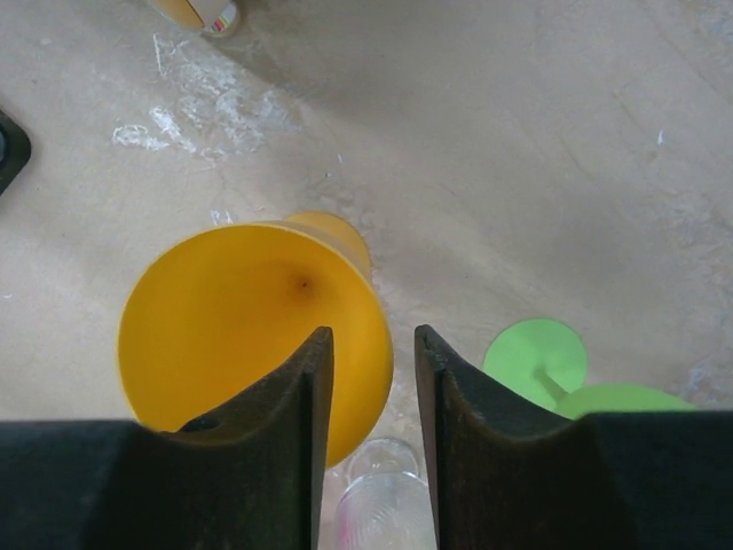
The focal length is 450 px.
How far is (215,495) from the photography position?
0.154 feet

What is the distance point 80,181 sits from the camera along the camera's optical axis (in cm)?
27.8

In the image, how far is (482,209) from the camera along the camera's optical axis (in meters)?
0.293

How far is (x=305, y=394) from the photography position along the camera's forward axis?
0.087 meters

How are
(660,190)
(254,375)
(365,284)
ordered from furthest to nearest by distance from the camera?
(660,190), (254,375), (365,284)

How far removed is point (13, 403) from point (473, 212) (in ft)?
1.114

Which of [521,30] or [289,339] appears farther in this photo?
[521,30]

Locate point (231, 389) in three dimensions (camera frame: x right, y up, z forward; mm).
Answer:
(-52, -39, 163)

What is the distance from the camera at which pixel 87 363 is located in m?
0.302

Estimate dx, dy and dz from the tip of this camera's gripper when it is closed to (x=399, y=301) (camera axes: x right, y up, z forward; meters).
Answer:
(0.018, 0.002, 0.154)

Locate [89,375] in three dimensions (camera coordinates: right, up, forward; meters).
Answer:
(-0.194, -0.064, 0.304)

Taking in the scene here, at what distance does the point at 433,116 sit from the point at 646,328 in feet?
0.690

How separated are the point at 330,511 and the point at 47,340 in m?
0.231

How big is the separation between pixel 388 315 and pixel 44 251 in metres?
0.227

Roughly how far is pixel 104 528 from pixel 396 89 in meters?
0.282

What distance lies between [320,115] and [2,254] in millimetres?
222

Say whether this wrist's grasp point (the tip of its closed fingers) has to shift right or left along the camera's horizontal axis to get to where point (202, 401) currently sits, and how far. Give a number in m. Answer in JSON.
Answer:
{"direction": "left", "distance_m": 0.058}

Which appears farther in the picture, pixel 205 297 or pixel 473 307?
pixel 473 307

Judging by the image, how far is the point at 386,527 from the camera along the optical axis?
0.283m

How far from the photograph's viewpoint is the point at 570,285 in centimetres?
30.7

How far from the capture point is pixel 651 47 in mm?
278

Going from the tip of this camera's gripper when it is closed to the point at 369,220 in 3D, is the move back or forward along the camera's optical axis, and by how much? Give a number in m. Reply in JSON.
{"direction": "forward", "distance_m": 0.142}

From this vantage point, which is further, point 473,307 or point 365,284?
point 473,307

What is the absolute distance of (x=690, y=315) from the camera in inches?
12.42

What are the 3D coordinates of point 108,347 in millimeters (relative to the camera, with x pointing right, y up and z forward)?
(-180, -45, 301)

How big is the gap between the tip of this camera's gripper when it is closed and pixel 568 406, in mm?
124

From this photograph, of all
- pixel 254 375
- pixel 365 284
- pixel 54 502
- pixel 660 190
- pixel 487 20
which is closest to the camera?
pixel 54 502
